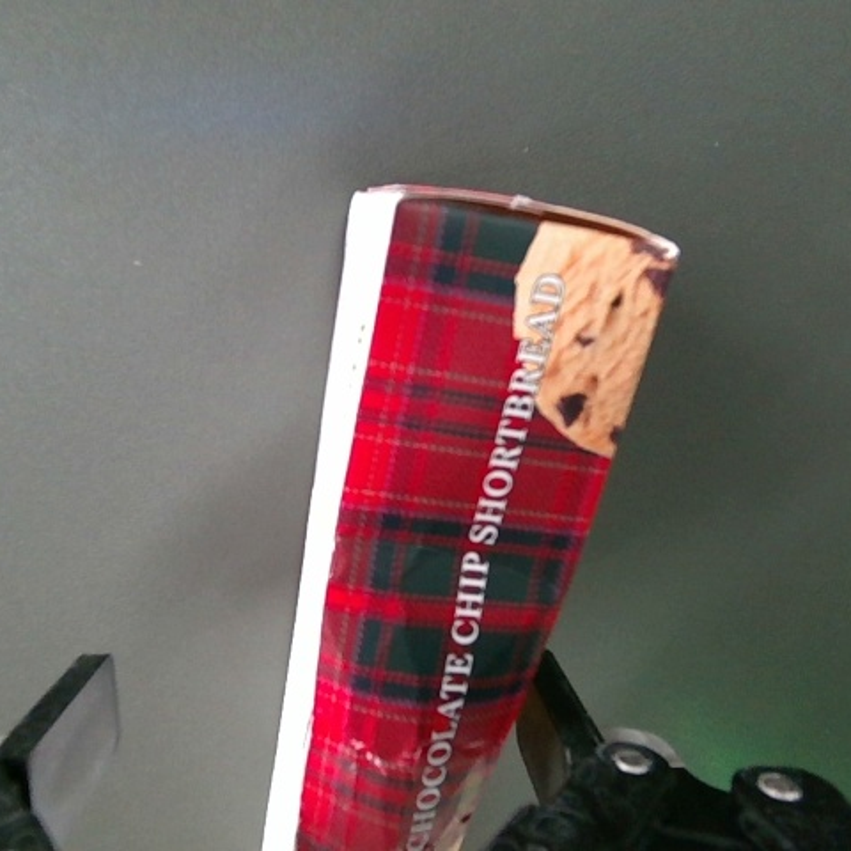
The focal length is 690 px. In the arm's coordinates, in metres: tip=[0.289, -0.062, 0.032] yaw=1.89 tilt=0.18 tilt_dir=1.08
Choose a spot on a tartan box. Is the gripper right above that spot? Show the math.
Tartan box: pixel (507, 309)
Going straight down, the gripper lands at: (310, 655)
Offset right in the image ≈ 0.027 m
Offset up in the image ≈ 0.087 m
Image right, in the arm's axes = (cos(yaw), sin(yaw)) = (cos(1.89), sin(1.89)) = (-0.314, 0.949)
Image up, in the arm's axes = (-sin(yaw), cos(yaw)) = (-0.949, -0.314)
Move = offset right × image right + offset up × image up = 0.027 × (-0.314, 0.949) + 0.087 × (-0.949, -0.314) = (-0.091, -0.002) m
Goal = tip + move = (0.289, -0.062) + (-0.091, -0.002) = (0.198, -0.064) m
Distance to move = √((-0.091)² + (-0.002)²) = 0.091 m
Lined up (within 0.02 m)? 0.091 ≥ 0.02, so no
